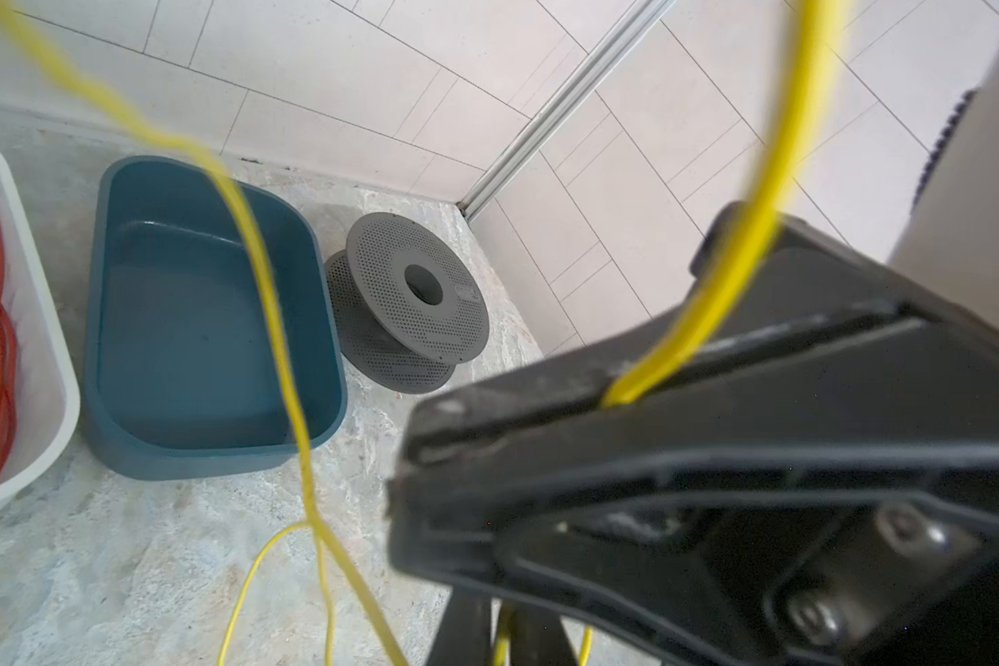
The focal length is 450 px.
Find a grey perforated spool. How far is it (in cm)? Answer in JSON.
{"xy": [404, 250], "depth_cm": 53.6}
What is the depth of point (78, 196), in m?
0.377
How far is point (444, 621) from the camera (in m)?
0.071
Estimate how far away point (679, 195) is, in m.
0.714
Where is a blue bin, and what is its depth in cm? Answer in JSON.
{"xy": [178, 386], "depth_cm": 34.7}
